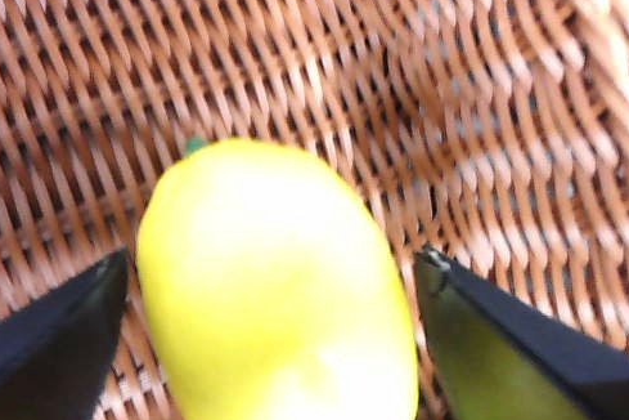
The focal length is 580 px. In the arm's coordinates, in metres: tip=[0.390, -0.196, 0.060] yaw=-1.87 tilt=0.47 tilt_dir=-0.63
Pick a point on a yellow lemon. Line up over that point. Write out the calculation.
Yellow lemon: at (277, 304)
Spot straight below the gripper: (278, 289)
Offset right in the picture ≈ -0.002 m
Offset up in the picture ≈ -0.001 m
Picture right, in the arm's axes = (cos(yaw), sin(yaw)) = (cos(-1.87), sin(-1.87)) = (-0.295, -0.956)
Picture up, in the arm's axes = (-sin(yaw), cos(yaw)) = (0.956, -0.295)
Move = offset right × picture right + offset up × picture up = -0.002 × (-0.295, -0.956) + (-0.001) × (0.956, -0.295) = (0.000, 0.002) m
Goal = tip + move = (0.390, -0.196) + (0.000, 0.002) = (0.390, -0.194) m
Length of the move = √(0.000² + 0.002²) = 0.002 m
Lined up already (within 0.02 m)? 0.002 < 0.02, so yes
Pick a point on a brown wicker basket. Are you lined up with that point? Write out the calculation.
Brown wicker basket: at (237, 31)
Spot straight below the gripper: (278, 289)
Offset right in the picture ≈ -0.004 m
Offset up in the picture ≈ 0.068 m
Picture right, in the arm's axes = (cos(yaw), sin(yaw)) = (cos(-1.87), sin(-1.87)) = (-0.295, -0.956)
Picture up, in the arm's axes = (-sin(yaw), cos(yaw)) = (0.956, -0.295)
Move = offset right × picture right + offset up × picture up = -0.004 × (-0.295, -0.956) + 0.068 × (0.956, -0.295) = (0.066, -0.016) m
Goal = tip + move = (0.390, -0.196) + (0.066, -0.016) = (0.456, -0.212) m
Length of the move = √(0.066² + (-0.016)²) = 0.068 m
Lined up (within 0.02 m)? 0.068 ≥ 0.02, so no
